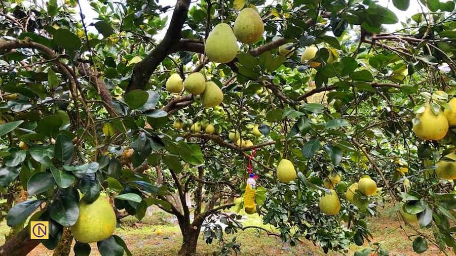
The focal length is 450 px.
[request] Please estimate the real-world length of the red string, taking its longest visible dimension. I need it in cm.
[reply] That's around 14cm.
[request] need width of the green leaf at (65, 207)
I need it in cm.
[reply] Something like 8cm.
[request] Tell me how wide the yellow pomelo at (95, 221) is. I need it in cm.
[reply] Maybe 14cm.
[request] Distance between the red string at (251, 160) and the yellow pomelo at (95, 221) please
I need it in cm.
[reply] About 137cm, straight-line.
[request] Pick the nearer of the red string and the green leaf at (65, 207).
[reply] The closer one is the green leaf.
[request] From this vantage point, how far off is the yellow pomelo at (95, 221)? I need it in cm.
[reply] 128cm, roughly.
